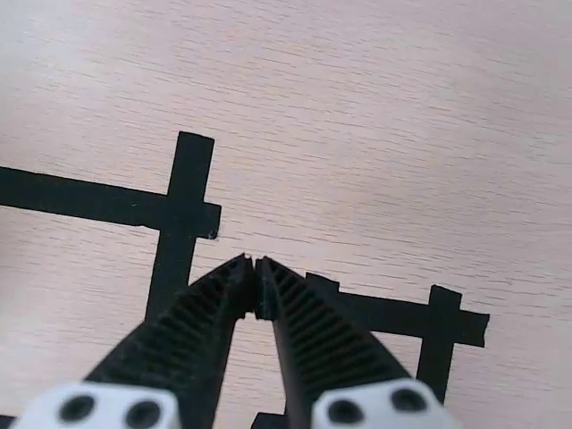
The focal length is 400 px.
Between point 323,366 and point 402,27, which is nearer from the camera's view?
point 323,366

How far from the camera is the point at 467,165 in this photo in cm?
22.5

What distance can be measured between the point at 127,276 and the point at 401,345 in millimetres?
151

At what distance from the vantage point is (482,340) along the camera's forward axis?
0.227 m

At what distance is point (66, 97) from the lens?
205 millimetres

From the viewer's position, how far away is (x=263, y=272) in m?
0.122

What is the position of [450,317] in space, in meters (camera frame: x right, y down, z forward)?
(0.094, 0.060, 0.225)

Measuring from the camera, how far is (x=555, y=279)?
9.07 inches

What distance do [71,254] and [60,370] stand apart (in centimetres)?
5.9

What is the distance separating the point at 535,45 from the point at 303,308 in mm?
220

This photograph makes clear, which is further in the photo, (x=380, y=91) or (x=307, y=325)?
(x=380, y=91)

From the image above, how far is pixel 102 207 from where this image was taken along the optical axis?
0.677 feet

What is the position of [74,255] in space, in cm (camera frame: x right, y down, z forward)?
(-10.3, 2.3, 20.5)

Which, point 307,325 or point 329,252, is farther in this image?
point 329,252

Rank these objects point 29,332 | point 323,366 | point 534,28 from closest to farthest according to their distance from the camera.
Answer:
point 323,366, point 29,332, point 534,28

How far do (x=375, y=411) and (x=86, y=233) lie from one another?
0.580 feet

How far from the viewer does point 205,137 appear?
0.211 metres

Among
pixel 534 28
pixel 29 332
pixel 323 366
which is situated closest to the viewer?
pixel 323 366

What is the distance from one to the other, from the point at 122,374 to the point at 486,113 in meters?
0.222

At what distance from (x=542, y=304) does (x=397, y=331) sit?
85 millimetres

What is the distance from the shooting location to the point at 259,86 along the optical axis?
0.214 meters

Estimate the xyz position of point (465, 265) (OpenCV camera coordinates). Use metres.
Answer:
(0.102, 0.031, 0.225)

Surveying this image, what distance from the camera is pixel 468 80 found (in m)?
0.225
